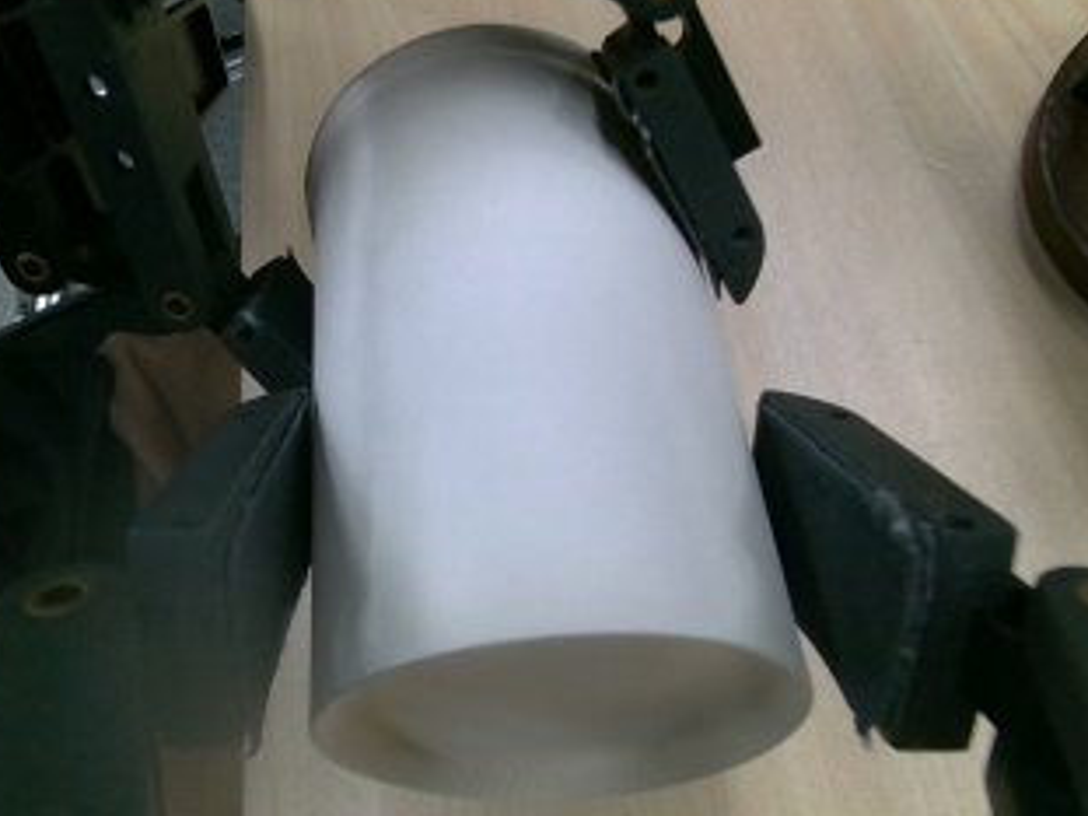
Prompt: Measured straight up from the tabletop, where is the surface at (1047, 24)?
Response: It's 0.0 cm up.

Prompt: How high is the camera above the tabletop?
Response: It's 17.7 cm up.

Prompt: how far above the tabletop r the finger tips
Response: I'd estimate 7.3 cm.

